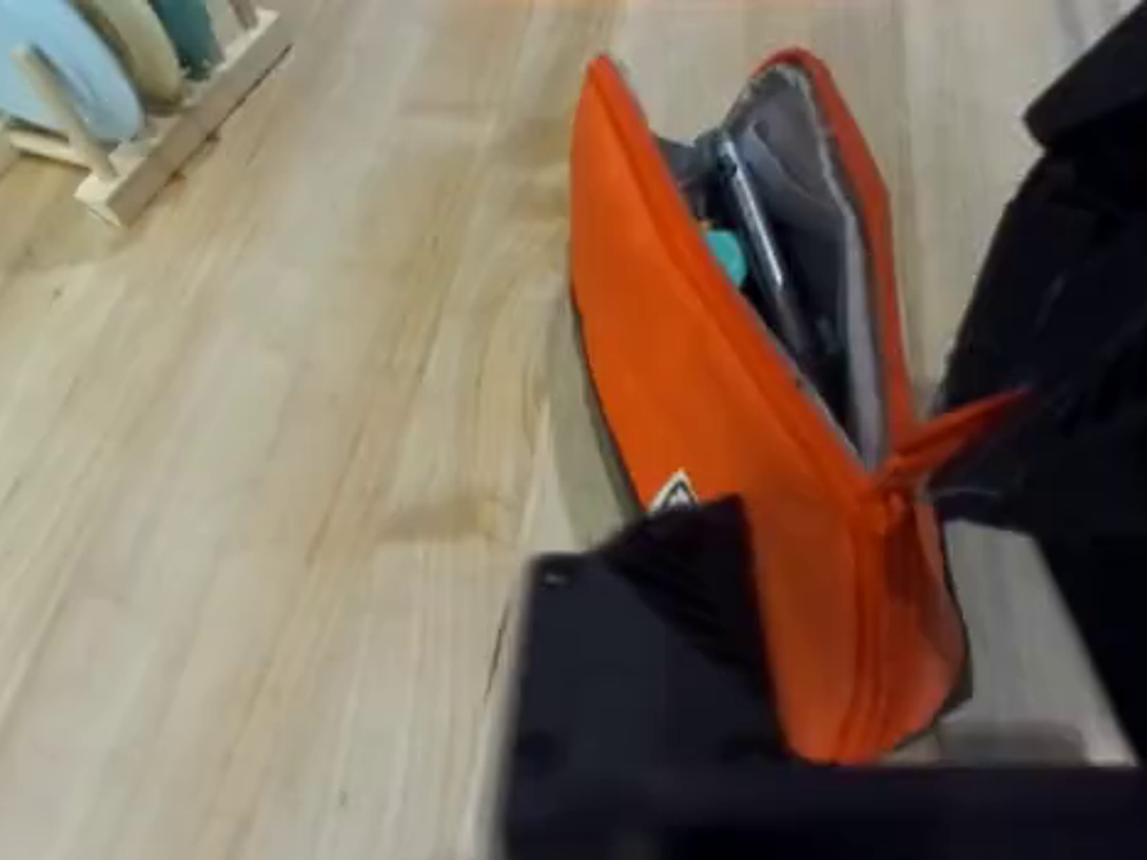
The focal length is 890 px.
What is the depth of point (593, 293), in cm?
27.3
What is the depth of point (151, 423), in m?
0.31
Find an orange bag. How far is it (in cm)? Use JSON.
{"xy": [723, 421], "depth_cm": 21.8}
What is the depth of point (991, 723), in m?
0.26
